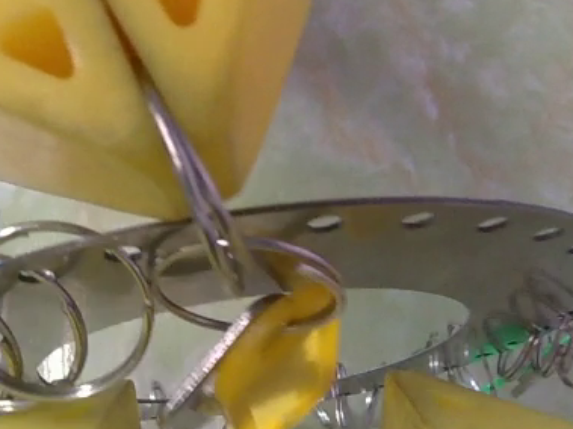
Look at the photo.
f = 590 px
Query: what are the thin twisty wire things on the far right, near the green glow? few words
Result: coiled metal springs
Query: Determine the displacement, expressed in the gripper frame, that brings the fingertips to the spot located at <275, 363>. Answer in centimetres. Answer in a sentence.
Result: Head 0 cm right, 1 cm up and 0 cm back.
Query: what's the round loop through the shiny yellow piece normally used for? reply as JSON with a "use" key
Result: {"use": "holding keys or tags together"}
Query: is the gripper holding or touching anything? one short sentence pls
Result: A silver metal ring seems to be caught between the yellow fingers at the top.
